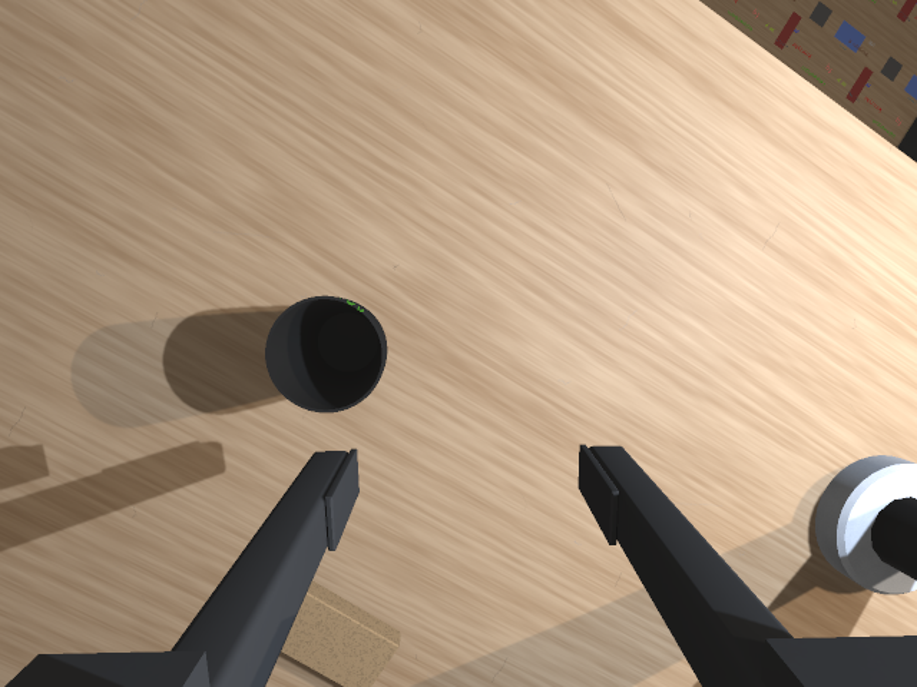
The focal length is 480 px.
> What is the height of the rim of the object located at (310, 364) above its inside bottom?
70 mm.
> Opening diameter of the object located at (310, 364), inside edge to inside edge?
51 mm.
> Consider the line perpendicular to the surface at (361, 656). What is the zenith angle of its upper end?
0°.
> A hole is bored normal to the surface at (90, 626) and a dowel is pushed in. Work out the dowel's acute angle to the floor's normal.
0°.
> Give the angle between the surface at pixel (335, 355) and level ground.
0°.
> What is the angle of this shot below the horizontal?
83°.
